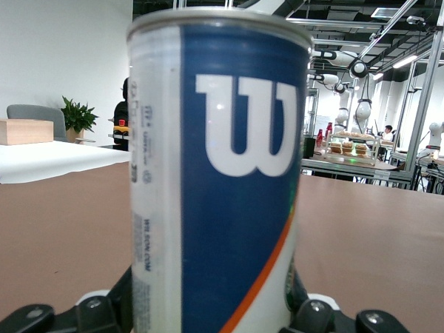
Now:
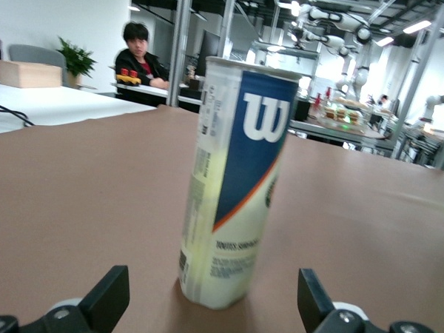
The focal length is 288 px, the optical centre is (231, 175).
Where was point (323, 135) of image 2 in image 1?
[330, 171]
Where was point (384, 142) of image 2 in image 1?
[398, 173]
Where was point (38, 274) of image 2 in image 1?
out of view
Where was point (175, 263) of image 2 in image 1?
out of view
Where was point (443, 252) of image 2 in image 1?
out of view
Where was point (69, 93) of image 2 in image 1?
[59, 147]
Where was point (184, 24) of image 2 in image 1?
hidden
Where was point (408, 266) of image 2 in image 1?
out of view
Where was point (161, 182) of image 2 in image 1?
hidden
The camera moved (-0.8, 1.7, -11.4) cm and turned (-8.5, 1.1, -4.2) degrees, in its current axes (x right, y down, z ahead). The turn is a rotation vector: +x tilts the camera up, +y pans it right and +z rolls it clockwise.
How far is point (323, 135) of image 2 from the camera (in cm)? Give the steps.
Match in image 1: (330, 171)
Lens distortion: small
Corrected for the turn = (330, 171) rotated by (8.5, -1.1, 4.2) degrees = (327, 135)
Disparity in x = 327 - 323 = 4 px, too small to triangulate
Depth by eye ≈ 178.3 cm
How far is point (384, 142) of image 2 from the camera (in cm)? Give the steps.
Match in image 1: (398, 173)
Lens distortion: small
Corrected for the turn = (398, 173) rotated by (8.5, -1.1, 4.2) degrees = (393, 142)
Disparity in x = 393 - 384 = 9 px, too small to triangulate
Depth by eye ≈ 175.3 cm
